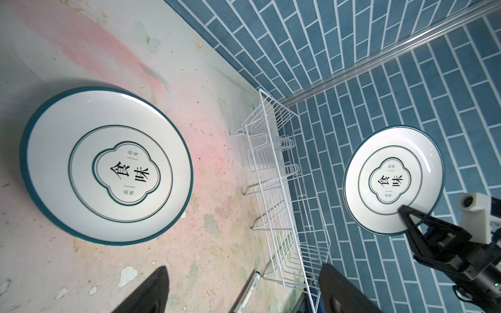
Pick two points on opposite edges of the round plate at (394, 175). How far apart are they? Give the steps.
Physical size: about 14.2 cm
Edge pixels: (364, 140), (415, 208)
Apparent size = sqrt((415 - 364)^2 + (208 - 140)^2) = 85 px
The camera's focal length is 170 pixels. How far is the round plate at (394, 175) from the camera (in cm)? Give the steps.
Depth = focal length * physical size / apparent size = 170 * 14.2 / 85 = 28.4 cm
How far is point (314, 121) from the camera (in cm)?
76.8
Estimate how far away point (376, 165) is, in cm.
30.1
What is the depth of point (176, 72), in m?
0.34
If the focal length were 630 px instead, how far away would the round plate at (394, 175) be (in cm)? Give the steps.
Depth = focal length * physical size / apparent size = 630 * 14.2 / 85 = 105.2 cm
